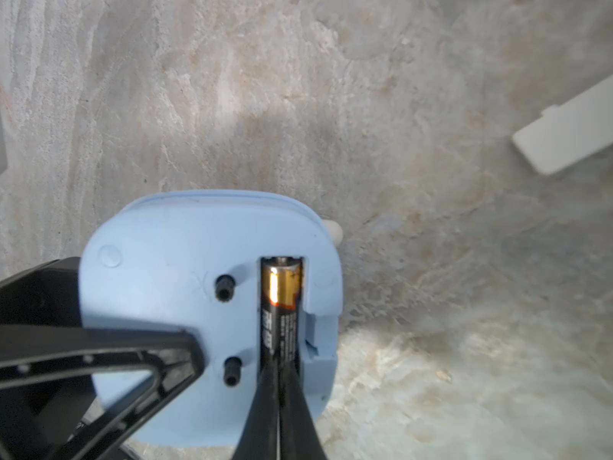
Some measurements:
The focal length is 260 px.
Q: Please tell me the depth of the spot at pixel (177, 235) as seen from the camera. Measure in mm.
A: Roughly 77mm.
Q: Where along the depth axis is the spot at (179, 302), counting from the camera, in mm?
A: Roughly 81mm.
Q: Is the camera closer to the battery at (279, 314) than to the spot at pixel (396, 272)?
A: Yes.
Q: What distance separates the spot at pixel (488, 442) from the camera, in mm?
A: Roughly 114mm.
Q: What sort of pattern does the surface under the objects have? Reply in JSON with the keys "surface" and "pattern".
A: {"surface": "tabletop or floor", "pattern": "mottled, stone-like"}
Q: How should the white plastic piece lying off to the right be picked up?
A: Gently, by its edges
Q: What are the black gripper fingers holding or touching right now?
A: A light blue plastic device
